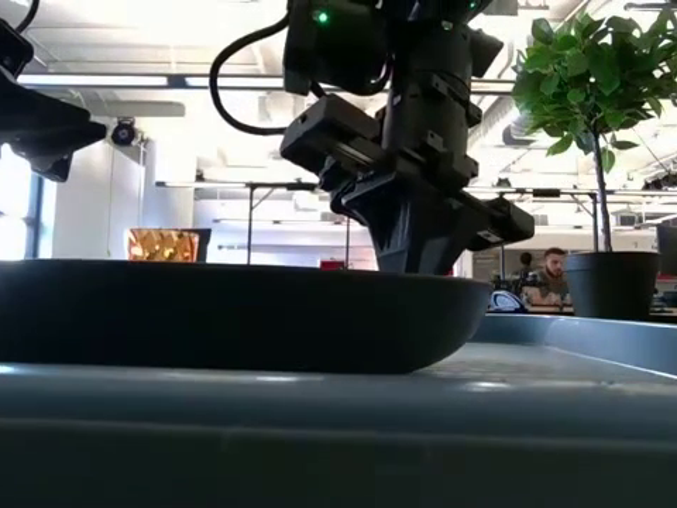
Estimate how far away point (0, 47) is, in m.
0.382
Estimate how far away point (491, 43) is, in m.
0.328
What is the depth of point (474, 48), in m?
0.334
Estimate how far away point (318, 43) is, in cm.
30.3
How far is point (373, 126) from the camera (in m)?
0.246
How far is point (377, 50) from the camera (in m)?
0.305
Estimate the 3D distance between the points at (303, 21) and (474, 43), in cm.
12.4
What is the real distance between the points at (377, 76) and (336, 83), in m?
0.030
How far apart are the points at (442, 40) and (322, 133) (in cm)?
13.4
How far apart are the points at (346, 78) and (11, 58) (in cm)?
29.9
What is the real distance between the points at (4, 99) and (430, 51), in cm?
31.7
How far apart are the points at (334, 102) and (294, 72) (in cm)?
10.2
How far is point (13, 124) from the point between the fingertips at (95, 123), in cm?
5.5
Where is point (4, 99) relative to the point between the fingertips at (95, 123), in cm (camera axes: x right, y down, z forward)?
-5.8, -1.2, -2.1
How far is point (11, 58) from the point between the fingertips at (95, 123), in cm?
10.9
